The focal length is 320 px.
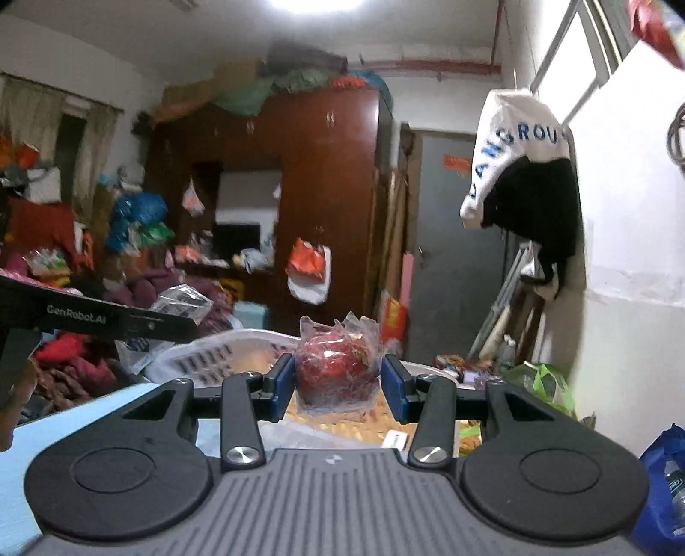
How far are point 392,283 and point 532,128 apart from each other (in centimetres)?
179.5

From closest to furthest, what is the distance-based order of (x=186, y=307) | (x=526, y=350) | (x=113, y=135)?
(x=186, y=307) < (x=526, y=350) < (x=113, y=135)

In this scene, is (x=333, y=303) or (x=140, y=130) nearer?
(x=333, y=303)

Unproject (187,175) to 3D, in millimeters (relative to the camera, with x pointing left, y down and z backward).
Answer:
(1571, -1137, -2887)

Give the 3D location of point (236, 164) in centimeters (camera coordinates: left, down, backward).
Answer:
(104.5, -123.0, -295.5)

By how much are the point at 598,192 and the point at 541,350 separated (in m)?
0.767

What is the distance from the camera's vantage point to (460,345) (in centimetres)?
250.6

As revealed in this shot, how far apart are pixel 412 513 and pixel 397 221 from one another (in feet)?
8.936

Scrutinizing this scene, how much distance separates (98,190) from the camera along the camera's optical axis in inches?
110.81

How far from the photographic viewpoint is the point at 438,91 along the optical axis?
259.7cm

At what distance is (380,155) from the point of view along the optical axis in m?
2.462

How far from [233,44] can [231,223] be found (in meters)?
2.052

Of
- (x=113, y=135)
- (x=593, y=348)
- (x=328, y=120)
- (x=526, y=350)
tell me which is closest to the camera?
(x=593, y=348)

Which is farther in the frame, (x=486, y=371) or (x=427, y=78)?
(x=427, y=78)

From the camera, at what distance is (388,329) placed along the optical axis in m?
2.517

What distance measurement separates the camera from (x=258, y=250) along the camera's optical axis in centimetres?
292.0

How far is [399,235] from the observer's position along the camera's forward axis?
8.723ft

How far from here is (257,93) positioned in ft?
8.288

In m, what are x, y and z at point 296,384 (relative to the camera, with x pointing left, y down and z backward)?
(0.018, 0.041, -0.128)

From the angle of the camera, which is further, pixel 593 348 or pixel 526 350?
pixel 526 350

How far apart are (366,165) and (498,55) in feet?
5.368

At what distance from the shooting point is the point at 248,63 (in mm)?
2603

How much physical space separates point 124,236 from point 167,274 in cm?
228.3
